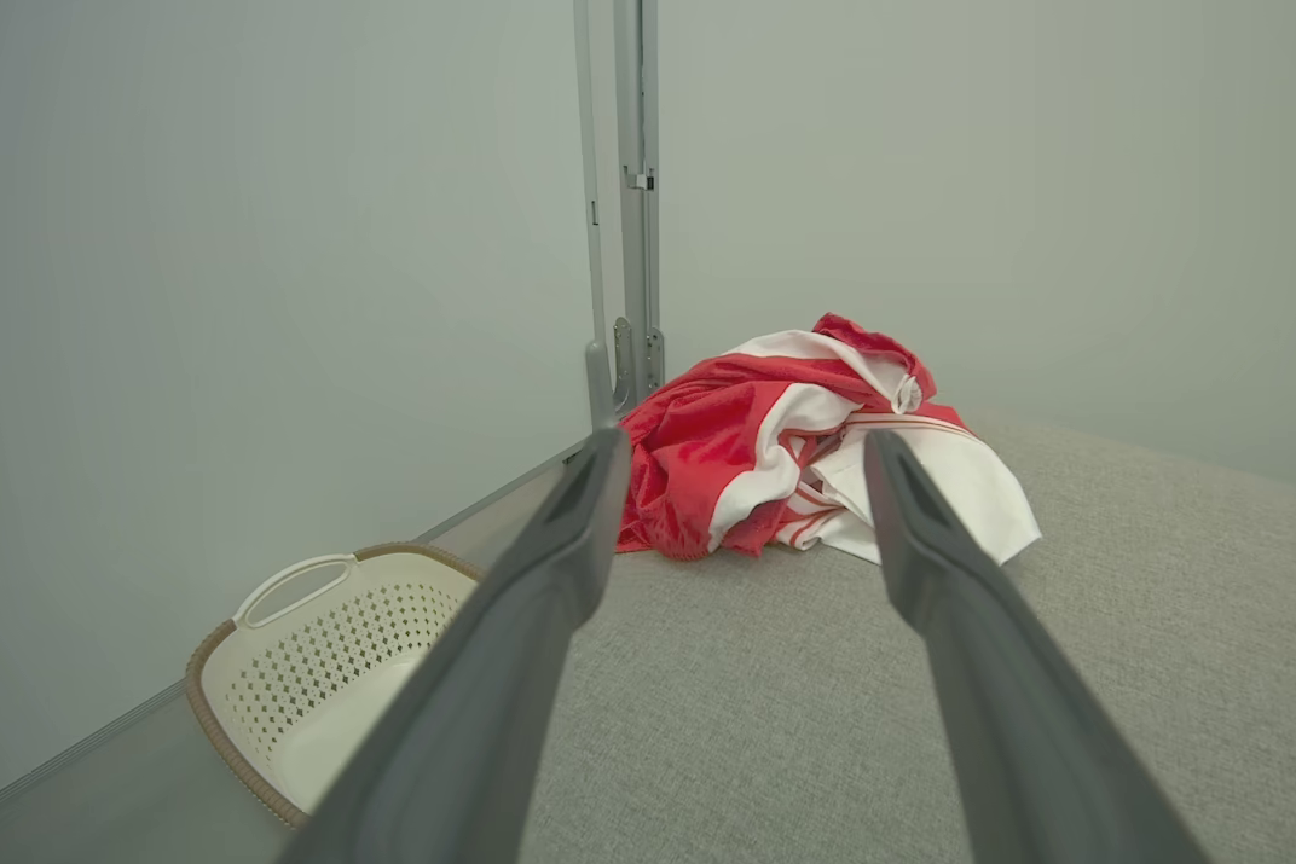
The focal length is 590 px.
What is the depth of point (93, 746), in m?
0.50
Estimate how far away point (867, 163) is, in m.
0.77
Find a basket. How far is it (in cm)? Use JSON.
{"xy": [306, 653], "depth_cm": 61.0}
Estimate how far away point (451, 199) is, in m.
0.67
